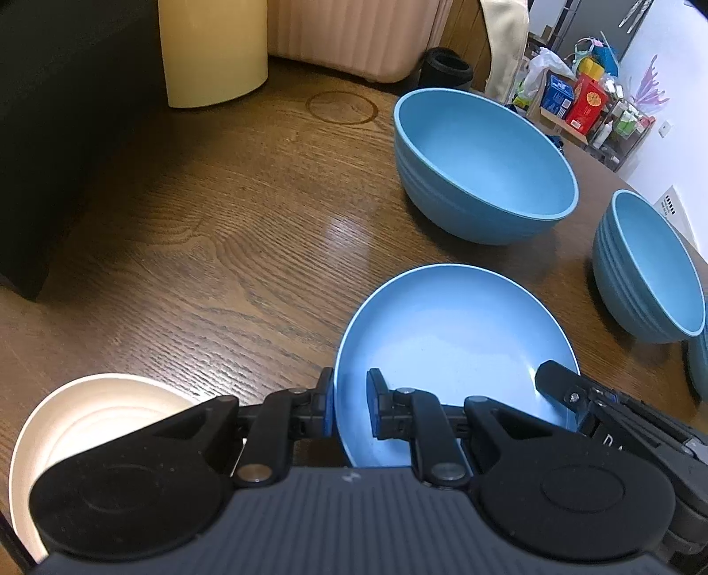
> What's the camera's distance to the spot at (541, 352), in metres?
0.176 m
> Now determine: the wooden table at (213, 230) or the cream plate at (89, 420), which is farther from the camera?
the wooden table
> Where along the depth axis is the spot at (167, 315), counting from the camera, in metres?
0.188 m
